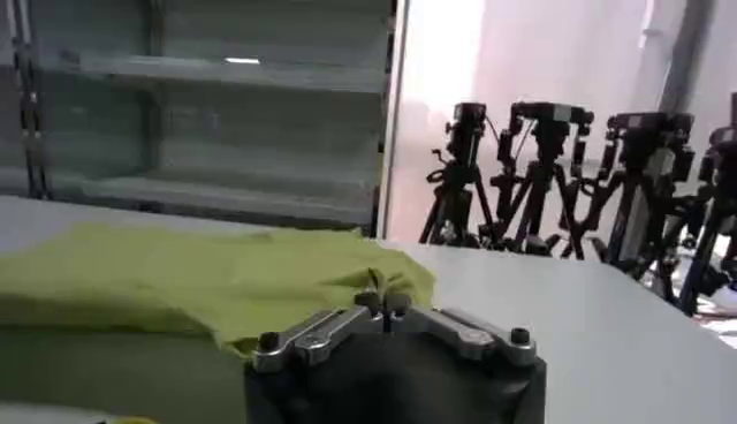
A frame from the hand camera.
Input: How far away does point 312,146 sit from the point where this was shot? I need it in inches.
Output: The camera is 56.3 inches from point 312,146.
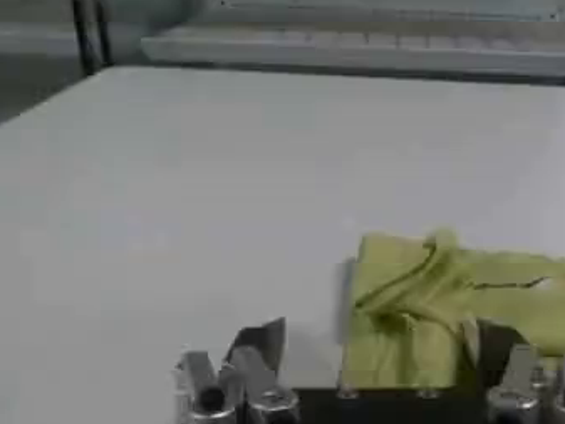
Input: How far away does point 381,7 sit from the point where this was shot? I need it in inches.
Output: The camera is 50.9 inches from point 381,7.
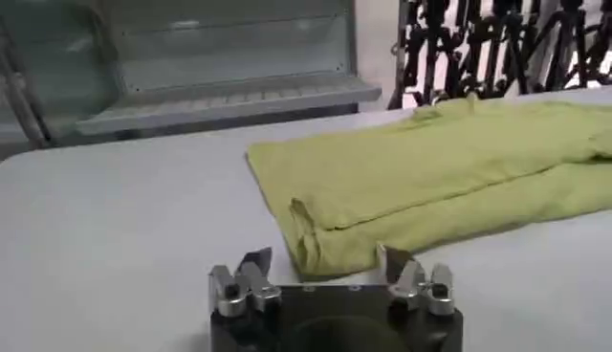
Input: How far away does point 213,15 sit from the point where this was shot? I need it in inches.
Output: The camera is 44.8 inches from point 213,15.
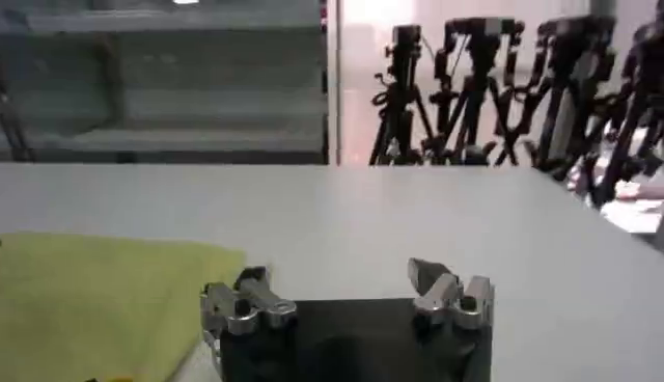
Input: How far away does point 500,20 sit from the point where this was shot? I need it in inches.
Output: The camera is 43.1 inches from point 500,20.
